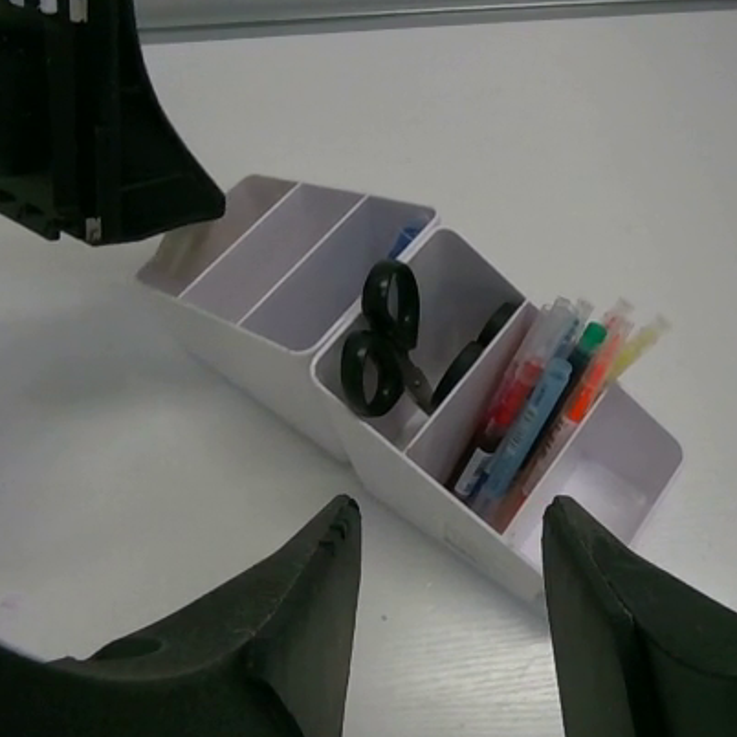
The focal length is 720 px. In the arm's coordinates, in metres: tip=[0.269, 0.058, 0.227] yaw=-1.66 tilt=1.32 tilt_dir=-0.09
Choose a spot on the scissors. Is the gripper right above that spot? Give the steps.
Scissors: at (380, 371)
Where the gripper would land: (464, 665)
Offset right in the image: about -0.032 m
Offset up in the image: about 0.099 m
Image right, in the arm's axes = (cos(yaw), sin(yaw)) = (cos(-1.66), sin(-1.66)) = (-0.089, -0.996)
Image up, in the arm's axes = (-sin(yaw), cos(yaw)) = (0.996, -0.089)
Move = offset right * image right + offset up * image up = -0.032 * (-0.089, -0.996) + 0.099 * (0.996, -0.089) = (0.101, 0.023) m
New position = tip + move = (0.269, 0.058) + (0.101, 0.023) = (0.370, 0.081) m
Length of the move = sqrt(0.101^2 + 0.023^2) = 0.104 m
Lined up (within 0.02 m)? 0.104 >= 0.02, so no
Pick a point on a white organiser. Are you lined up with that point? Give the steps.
White organiser: at (274, 297)
Where the gripper would land: (464, 665)
Offset right in the image: about -0.084 m
Offset up in the image: about 0.147 m
Image right, in the arm's axes = (cos(yaw), sin(yaw)) = (cos(-1.66), sin(-1.66)) = (-0.089, -0.996)
Image up, in the arm's axes = (-sin(yaw), cos(yaw)) = (0.996, -0.089)
Move = offset right * image right + offset up * image up = -0.084 * (-0.089, -0.996) + 0.147 * (0.996, -0.089) = (0.154, 0.071) m
New position = tip + move = (0.269, 0.058) + (0.154, 0.071) = (0.423, 0.129) m
Length of the move = sqrt(0.154^2 + 0.071^2) = 0.170 m
Lined up (within 0.02 m)? 0.170 >= 0.02, so no
